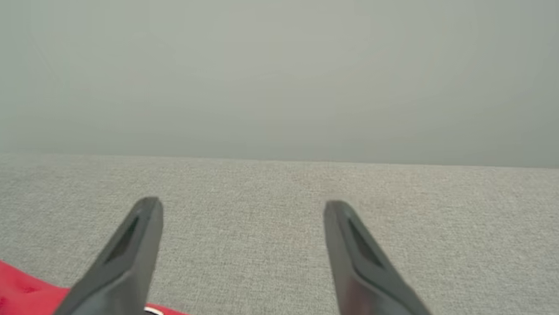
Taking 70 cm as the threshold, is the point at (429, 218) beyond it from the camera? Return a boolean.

False

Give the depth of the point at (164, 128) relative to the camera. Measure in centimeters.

About 69.0 cm.

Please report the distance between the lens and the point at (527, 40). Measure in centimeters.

About 55.2 cm.

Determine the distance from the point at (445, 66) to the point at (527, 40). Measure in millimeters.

About 97 mm.

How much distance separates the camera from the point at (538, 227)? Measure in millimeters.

About 343 mm.

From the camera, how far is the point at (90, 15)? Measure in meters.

About 0.613 m.

